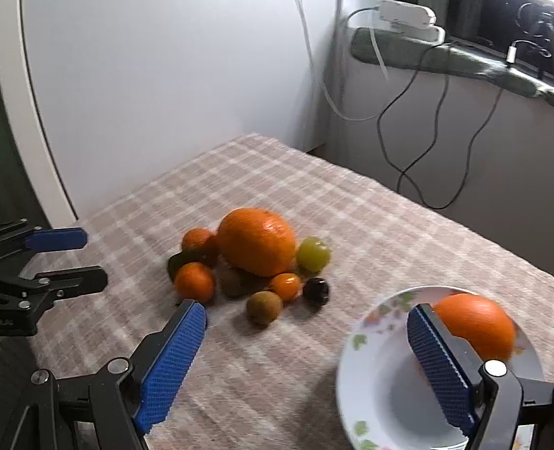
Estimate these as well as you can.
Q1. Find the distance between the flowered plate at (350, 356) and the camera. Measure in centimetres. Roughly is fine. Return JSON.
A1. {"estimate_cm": 19}

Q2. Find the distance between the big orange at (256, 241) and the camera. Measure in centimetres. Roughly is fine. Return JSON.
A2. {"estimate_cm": 25}

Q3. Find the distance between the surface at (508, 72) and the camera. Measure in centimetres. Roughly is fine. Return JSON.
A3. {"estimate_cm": 38}

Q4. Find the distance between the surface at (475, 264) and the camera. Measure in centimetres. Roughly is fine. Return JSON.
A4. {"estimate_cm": 29}

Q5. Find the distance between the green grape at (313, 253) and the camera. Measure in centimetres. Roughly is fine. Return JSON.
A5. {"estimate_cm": 28}

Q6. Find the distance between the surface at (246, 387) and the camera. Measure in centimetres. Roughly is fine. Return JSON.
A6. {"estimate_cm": 20}

